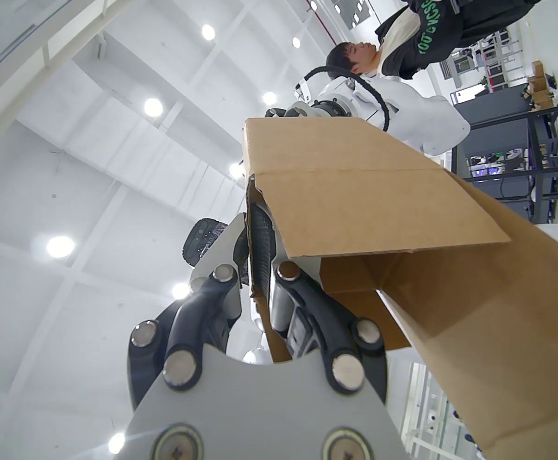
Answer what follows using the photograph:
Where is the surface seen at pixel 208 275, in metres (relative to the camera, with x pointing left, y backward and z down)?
(0.031, -0.094, 0.019)

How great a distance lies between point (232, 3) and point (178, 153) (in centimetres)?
324.7

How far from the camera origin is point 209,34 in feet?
10.79

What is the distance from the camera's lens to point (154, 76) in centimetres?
277.8

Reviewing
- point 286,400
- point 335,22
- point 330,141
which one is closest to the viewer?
point 286,400

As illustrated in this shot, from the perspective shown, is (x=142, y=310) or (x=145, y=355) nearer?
(x=145, y=355)

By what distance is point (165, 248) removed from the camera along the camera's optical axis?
2889 mm

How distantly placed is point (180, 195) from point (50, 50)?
2.04 m

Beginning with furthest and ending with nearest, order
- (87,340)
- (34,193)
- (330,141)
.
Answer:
(87,340) > (34,193) > (330,141)

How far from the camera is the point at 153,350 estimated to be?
0.07 m

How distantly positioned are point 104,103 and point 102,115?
0.521ft

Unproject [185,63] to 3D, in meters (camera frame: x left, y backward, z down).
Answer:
(1.414, -3.070, -2.505)

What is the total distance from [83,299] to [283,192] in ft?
10.68

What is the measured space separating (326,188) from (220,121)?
3703 millimetres

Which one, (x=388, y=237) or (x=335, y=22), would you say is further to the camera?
(x=335, y=22)

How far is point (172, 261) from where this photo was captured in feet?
9.66

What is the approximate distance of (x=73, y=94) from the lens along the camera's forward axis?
2.15 meters

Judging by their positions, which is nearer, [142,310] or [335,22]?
[142,310]

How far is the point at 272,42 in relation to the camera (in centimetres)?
408.3

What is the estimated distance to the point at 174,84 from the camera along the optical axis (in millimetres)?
2850

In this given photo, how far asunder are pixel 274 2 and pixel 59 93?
459.9 cm

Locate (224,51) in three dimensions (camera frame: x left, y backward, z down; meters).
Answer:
(0.930, -3.438, -2.982)

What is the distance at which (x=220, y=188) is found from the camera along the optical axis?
3202 millimetres
